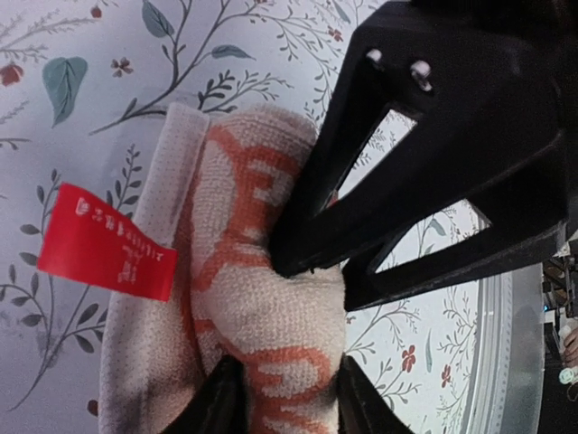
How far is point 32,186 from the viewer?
0.262 feet

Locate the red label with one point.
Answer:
[107,241]

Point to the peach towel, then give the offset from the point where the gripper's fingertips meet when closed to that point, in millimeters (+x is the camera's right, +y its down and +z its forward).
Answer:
(262, 298), offset (-7, -30, -17)

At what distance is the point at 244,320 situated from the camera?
0.076 m

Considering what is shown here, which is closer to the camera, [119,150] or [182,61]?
[119,150]

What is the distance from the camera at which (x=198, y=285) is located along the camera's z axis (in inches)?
3.33

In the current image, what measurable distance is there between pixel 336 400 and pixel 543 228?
78 mm

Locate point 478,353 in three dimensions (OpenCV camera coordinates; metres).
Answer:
(0.189, 0.138, 0.242)

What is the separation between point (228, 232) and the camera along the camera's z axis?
84mm

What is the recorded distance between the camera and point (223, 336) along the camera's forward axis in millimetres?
80

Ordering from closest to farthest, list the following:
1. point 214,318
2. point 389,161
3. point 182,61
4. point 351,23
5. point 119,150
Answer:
point 389,161
point 214,318
point 119,150
point 182,61
point 351,23

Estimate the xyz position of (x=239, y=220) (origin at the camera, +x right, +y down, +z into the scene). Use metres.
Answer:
(-0.013, 0.002, 0.085)

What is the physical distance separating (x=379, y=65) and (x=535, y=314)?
0.661m

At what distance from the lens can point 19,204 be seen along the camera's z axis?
7.6 centimetres

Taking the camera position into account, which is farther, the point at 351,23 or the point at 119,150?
the point at 351,23

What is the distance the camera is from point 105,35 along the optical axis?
0.351ft

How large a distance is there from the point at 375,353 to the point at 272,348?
0.350 feet

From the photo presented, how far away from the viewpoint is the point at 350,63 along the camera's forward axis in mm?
81

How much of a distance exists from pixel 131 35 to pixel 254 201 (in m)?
0.106
